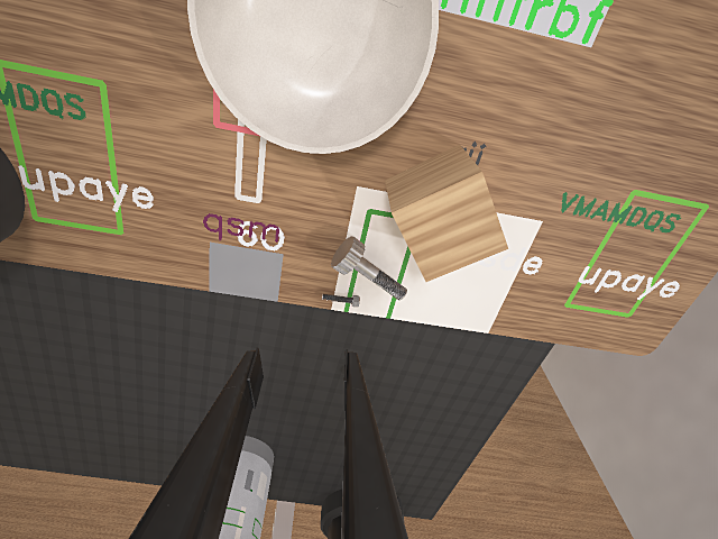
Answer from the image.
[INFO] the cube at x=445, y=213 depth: 206 mm.
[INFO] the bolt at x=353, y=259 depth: 249 mm.
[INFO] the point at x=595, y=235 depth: 268 mm.
